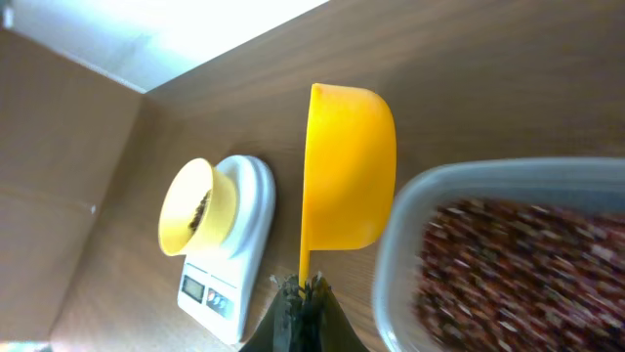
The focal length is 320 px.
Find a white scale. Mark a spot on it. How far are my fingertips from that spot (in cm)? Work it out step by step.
Where the fingertips would meet: at (309, 292), depth ≈ 9.5 cm
White scale: at (220, 270), depth ≈ 39.3 cm
Ahead = object depth - fingertip depth = 39.3 - 9.5 = 29.8 cm
Right of the fingertips ≈ -11.1 cm
Down from the fingertips ≈ 8.3 cm
Distance = √(ahead² + right² + down²) = √(29.8² + (-11.1)² + 8.3²) = 32.9 cm
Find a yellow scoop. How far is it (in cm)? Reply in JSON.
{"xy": [350, 161], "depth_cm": 9.8}
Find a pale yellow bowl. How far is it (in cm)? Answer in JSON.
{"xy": [198, 179], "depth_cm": 42.4}
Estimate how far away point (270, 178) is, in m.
0.398
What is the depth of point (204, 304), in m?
0.401
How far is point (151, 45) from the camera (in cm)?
75.2
